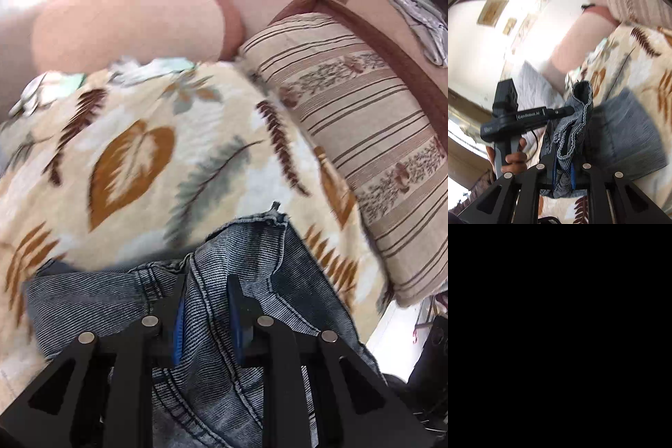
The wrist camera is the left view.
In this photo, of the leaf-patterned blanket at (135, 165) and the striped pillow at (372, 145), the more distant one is the striped pillow.
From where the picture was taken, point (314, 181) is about 0.338 m away.
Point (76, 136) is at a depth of 0.224 m.
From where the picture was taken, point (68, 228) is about 0.185 m away.
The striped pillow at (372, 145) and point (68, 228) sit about 0.490 m from each other.
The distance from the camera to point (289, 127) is 0.384 m.
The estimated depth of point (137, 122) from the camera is 0.266 m.
